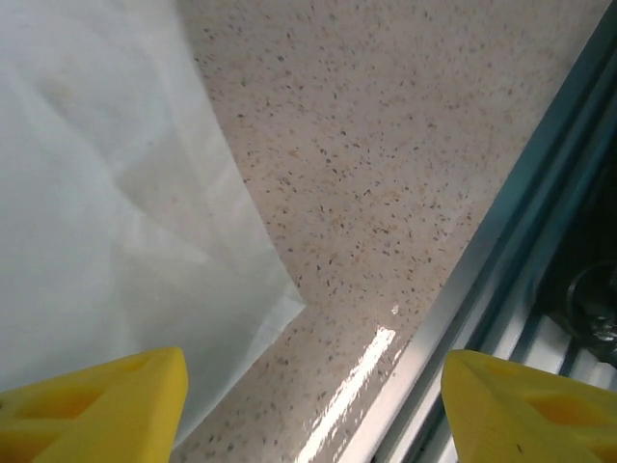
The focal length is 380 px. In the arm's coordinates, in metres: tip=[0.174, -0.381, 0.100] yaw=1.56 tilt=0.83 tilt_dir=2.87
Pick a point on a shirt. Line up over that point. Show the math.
Shirt: at (106, 193)
Going straight down, the gripper lands at: (263, 362)
Gap right in the image ~ -0.077 m
Gap up in the image ~ 0.073 m
Image right, in the arm's axes = (cos(yaw), sin(yaw)) = (cos(1.56), sin(1.56)) = (0.011, 1.000)
Image up, in the arm's axes = (-sin(yaw), cos(yaw)) = (-1.000, 0.011)
Move = gap right * image right + gap up * image up = -0.077 * (0.011, 1.000) + 0.073 * (-1.000, 0.011) = (-0.074, -0.076) m
Target = tip + move = (0.174, -0.381) + (-0.074, -0.076) = (0.100, -0.457) m
Length of the move = sqrt((-0.074)**2 + (-0.076)**2) = 0.106 m
Already lined up (within 0.02 m)? 0.106 >= 0.02, so no
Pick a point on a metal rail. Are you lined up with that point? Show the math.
Metal rail: at (540, 212)
Going straight down, the gripper lands at: (263, 362)
Gap right in the image ~ 0.171 m
Gap up in the image ~ 0.090 m
Image right, in the arm's axes = (cos(yaw), sin(yaw)) = (cos(1.56), sin(1.56)) = (0.011, 1.000)
Image up, in the arm's axes = (-sin(yaw), cos(yaw)) = (-1.000, 0.011)
Move = gap right * image right + gap up * image up = 0.171 * (0.011, 1.000) + 0.090 * (-1.000, 0.011) = (-0.088, 0.172) m
Target = tip + move = (0.174, -0.381) + (-0.088, 0.172) = (0.086, -0.209) m
Length of the move = sqrt((-0.088)**2 + 0.172**2) = 0.193 m
Lined up (within 0.02 m)? 0.193 >= 0.02, so no
